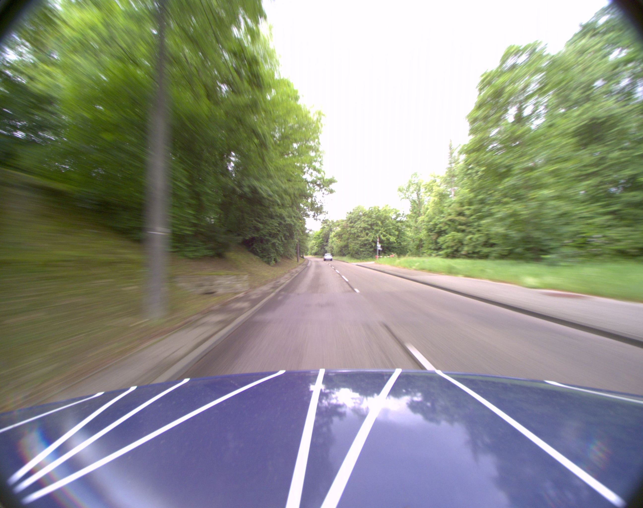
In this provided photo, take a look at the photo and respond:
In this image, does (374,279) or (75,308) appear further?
(374,279)

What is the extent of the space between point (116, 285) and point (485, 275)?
14.5 m

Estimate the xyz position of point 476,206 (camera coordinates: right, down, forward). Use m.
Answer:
(9.98, -3.23, 14.67)

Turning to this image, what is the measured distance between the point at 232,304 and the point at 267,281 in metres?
5.60

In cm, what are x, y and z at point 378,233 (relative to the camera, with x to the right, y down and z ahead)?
(954, -389, 3872)

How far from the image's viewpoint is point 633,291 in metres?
6.53

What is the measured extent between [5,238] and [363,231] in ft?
127

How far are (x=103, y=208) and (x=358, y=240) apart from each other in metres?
35.2

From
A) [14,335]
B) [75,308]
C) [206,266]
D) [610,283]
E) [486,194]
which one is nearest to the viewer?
[14,335]

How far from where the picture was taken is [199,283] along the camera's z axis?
7.66 meters

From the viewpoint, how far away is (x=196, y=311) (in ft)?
19.9

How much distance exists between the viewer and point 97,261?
5612 mm

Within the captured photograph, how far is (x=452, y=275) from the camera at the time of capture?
1358cm

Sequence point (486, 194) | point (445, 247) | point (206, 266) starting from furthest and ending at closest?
point (445, 247) > point (486, 194) > point (206, 266)

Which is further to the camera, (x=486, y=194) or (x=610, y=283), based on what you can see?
(x=486, y=194)

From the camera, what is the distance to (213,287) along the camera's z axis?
8.05m

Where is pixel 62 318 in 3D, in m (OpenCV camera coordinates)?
(-4.35, 1.03, 3.77)

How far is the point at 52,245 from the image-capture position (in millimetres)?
5276

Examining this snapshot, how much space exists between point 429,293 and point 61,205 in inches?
527

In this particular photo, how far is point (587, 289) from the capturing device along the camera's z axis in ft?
24.5

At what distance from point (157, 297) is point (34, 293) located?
71.5 inches

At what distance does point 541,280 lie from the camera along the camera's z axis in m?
9.18
